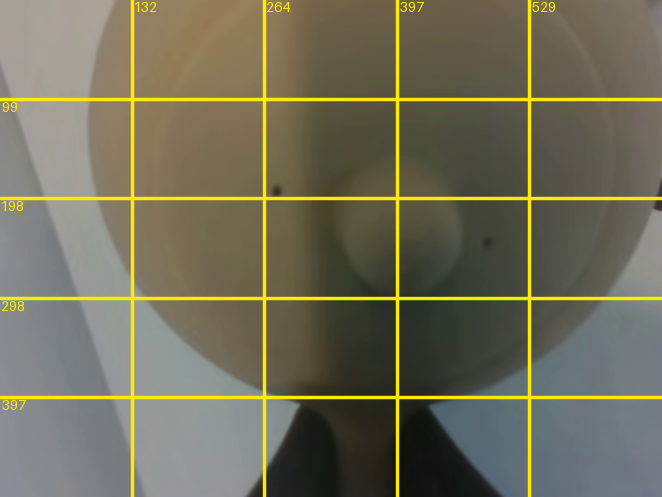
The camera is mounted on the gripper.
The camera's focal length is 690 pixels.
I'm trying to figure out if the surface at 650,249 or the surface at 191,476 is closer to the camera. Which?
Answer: The surface at 650,249
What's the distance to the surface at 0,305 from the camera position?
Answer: 27.9 centimetres
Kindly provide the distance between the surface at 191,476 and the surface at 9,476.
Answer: 6.8 centimetres
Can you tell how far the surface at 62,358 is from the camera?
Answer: 27.4 centimetres
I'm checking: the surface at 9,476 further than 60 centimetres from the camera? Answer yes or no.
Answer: No
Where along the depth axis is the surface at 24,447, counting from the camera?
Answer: 26.8 centimetres
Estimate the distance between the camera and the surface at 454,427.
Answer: 23.7 centimetres
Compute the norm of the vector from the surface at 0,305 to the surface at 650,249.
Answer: 23.8 centimetres
